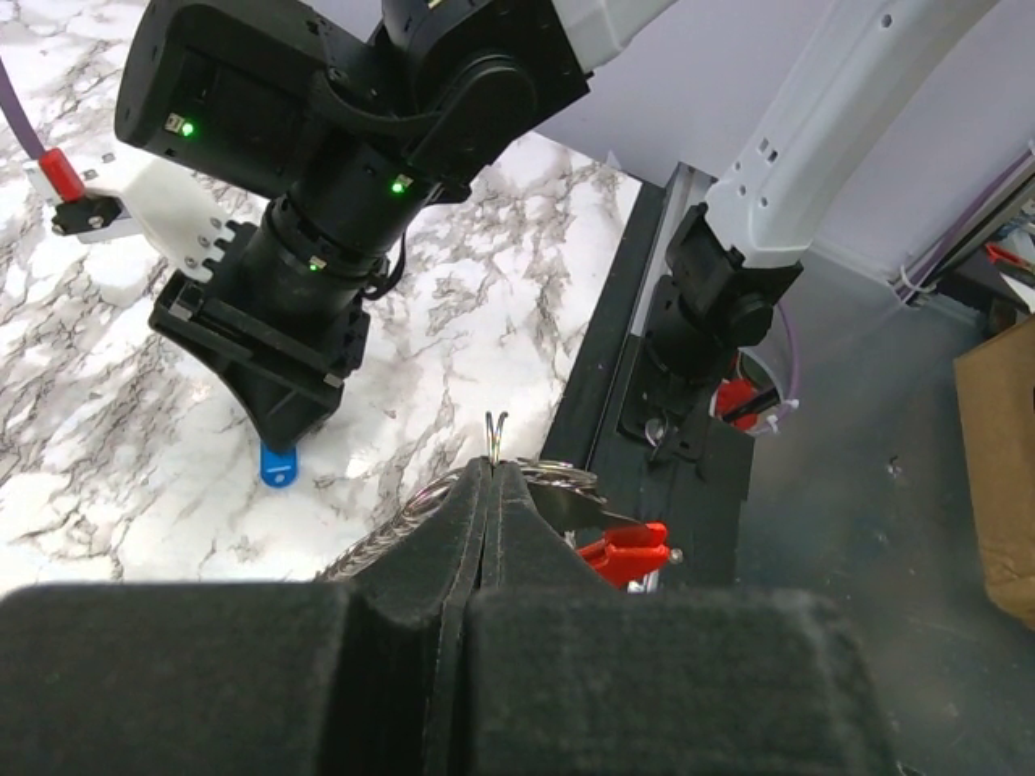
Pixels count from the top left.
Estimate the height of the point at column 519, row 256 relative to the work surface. Its height is 0.0 inches.
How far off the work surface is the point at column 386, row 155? Its height is 8.5 inches.
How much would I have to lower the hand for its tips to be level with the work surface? The drop is 9.9 inches.
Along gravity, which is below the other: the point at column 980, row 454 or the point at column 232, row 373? It's the point at column 980, row 454.
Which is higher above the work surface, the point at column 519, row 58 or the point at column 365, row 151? It's the point at column 519, row 58.
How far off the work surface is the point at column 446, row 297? Its height is 0.0 inches.
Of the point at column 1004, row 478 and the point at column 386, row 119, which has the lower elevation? It's the point at column 1004, row 478.
